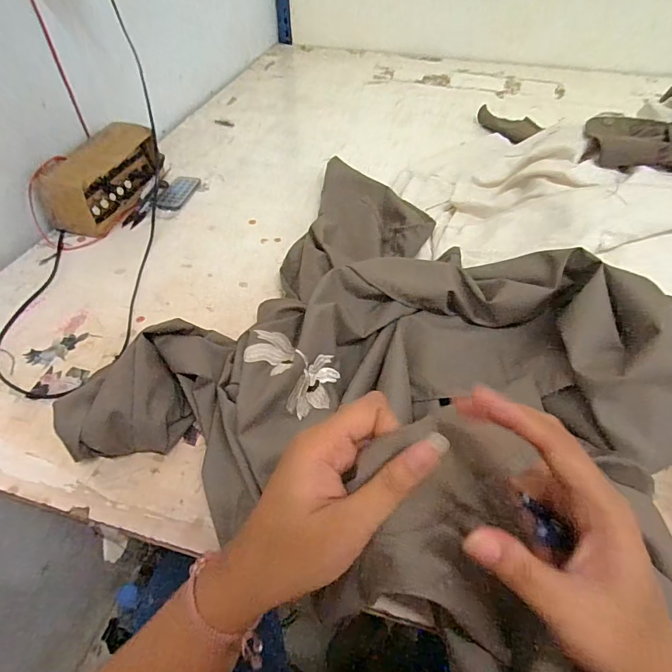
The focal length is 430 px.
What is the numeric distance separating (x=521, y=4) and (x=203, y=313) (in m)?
1.079

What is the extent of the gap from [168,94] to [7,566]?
0.819 m

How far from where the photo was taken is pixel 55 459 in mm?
383

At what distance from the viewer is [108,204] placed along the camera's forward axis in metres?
0.602

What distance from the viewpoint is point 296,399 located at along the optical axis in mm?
366

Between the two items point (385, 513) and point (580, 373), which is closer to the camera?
point (385, 513)

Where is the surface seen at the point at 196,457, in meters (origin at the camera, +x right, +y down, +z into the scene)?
(-0.125, 0.109, 0.386)

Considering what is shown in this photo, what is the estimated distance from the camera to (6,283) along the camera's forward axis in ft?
1.700

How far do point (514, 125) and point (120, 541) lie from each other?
2.942ft

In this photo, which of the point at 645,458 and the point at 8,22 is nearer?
the point at 645,458

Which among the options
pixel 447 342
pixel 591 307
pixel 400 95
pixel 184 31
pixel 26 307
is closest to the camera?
pixel 591 307

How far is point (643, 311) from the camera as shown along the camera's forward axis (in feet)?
1.132

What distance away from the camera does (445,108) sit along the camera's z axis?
2.807 ft

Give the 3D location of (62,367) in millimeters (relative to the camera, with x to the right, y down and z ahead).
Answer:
(-287, 33, 450)

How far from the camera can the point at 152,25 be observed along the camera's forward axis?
709mm

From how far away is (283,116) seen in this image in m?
0.836

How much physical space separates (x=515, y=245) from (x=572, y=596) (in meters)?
0.358

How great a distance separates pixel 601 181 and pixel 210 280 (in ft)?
1.503

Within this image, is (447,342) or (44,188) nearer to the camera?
(447,342)

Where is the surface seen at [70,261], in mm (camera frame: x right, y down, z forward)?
(-340, -96, 549)

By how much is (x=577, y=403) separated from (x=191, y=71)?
0.886 m

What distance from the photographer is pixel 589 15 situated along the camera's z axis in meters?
0.953

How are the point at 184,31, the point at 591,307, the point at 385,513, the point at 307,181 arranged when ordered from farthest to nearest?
the point at 184,31 → the point at 307,181 → the point at 591,307 → the point at 385,513
